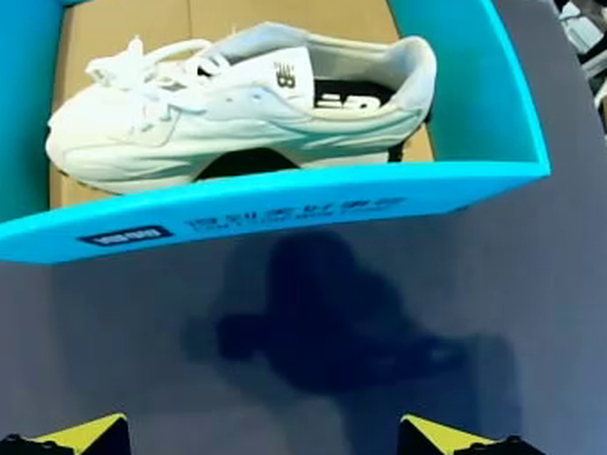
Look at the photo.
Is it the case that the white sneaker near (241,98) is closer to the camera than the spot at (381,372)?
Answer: yep
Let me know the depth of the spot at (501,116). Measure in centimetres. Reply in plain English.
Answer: Looking through the camera, the spot at (501,116) is about 22.8 cm away.
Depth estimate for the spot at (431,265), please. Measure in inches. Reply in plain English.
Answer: The spot at (431,265) is at a depth of 12.7 in.
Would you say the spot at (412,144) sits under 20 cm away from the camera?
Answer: nope
